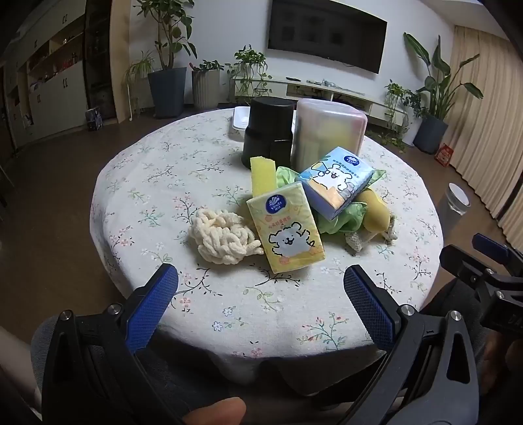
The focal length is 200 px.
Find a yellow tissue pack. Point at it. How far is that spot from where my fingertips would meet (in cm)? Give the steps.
Where the fingertips would meet: pixel (259, 261), depth ≈ 13.1 cm
Yellow tissue pack: pixel (282, 216), depth ≈ 17.4 cm
Ahead = object depth − fingertip depth = 17.4 − 13.1 = 4.3 cm
Right of the fingertips ≈ 1.9 cm
Down from the fingertips ≈ -2.9 cm
Straight-line distance = √(ahead² + right² + down²) = √(4.3² + 1.9² + (-2.9)²) = 5.5 cm
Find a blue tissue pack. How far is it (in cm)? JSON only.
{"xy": [335, 180], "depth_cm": 18.2}
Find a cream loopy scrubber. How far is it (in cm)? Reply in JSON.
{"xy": [222, 236], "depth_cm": 17.8}
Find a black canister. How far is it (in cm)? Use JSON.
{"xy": [269, 128], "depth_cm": 28.5}
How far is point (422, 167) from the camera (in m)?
1.573
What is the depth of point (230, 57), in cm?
168.1
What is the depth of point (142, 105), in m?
1.914
